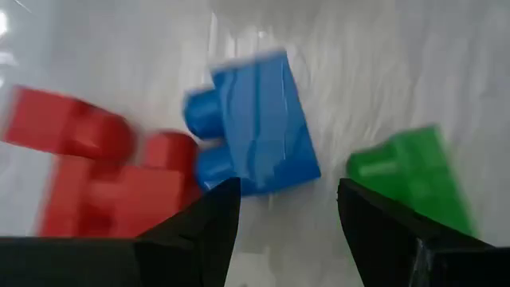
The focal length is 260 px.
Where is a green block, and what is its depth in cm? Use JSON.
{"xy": [414, 175], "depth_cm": 11.1}
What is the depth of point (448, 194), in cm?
10.7
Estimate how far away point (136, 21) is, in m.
0.175
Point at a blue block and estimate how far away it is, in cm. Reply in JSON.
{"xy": [255, 127], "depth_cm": 11.9}
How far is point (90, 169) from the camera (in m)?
0.132
